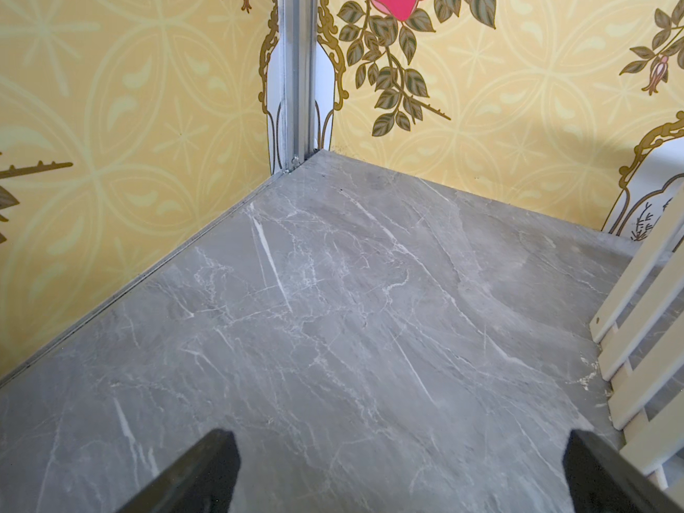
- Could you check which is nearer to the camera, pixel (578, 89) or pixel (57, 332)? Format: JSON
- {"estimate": "pixel (57, 332)"}
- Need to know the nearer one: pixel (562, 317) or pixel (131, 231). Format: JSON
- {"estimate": "pixel (562, 317)"}
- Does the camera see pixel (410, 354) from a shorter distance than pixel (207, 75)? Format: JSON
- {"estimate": true}
